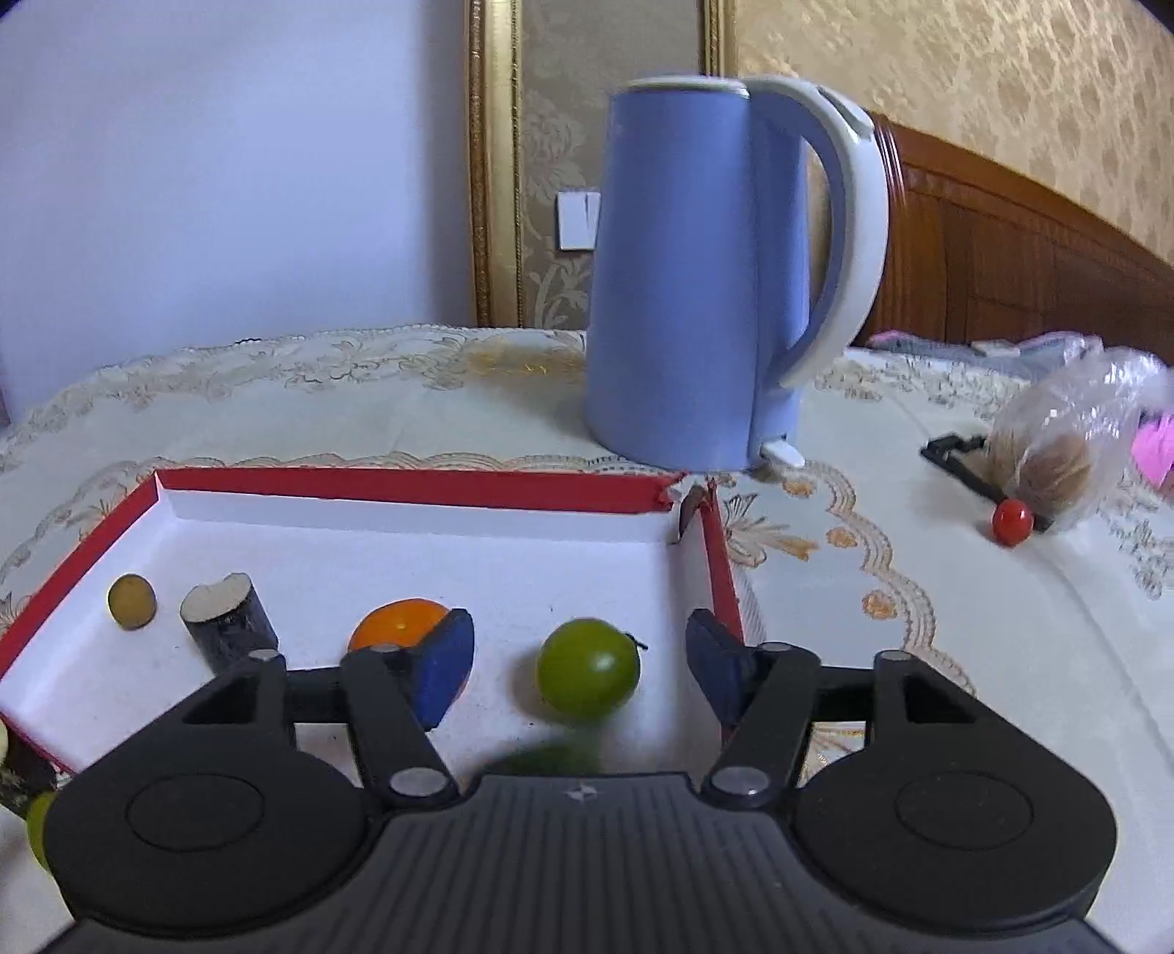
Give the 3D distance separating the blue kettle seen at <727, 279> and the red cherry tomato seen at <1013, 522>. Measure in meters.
0.217 meters

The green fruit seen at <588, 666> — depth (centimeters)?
16.4 centimeters

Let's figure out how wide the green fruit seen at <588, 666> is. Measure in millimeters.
33 millimeters

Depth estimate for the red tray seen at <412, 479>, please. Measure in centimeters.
25.6 centimeters

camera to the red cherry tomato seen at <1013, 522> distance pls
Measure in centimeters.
24.4 centimeters

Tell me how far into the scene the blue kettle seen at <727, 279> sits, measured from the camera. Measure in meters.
0.267 meters

